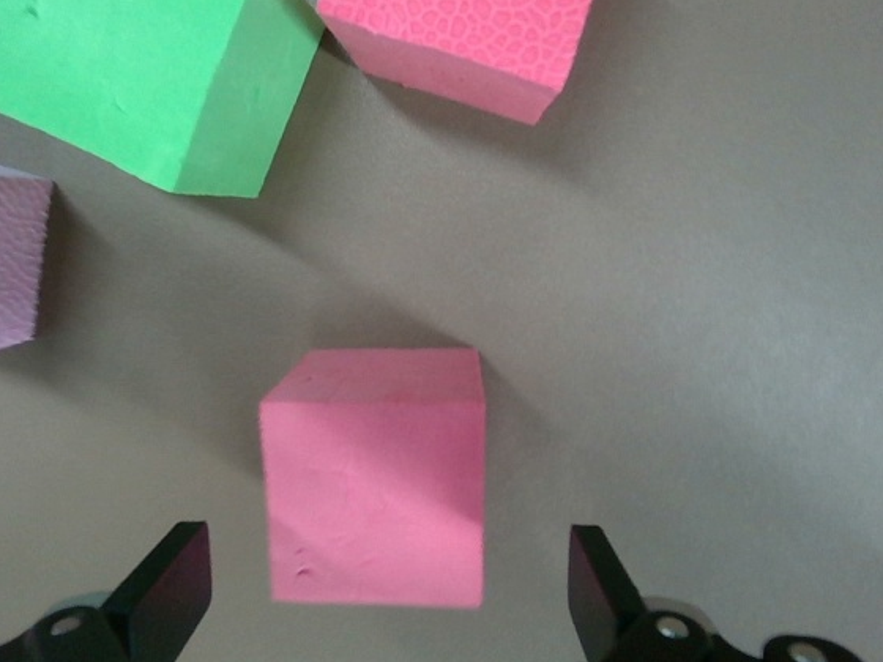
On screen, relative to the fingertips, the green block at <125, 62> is higher.
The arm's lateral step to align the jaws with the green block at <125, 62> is 6.3 cm left.
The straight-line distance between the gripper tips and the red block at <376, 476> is 2.3 cm.
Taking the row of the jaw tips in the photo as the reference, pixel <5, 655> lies below it.
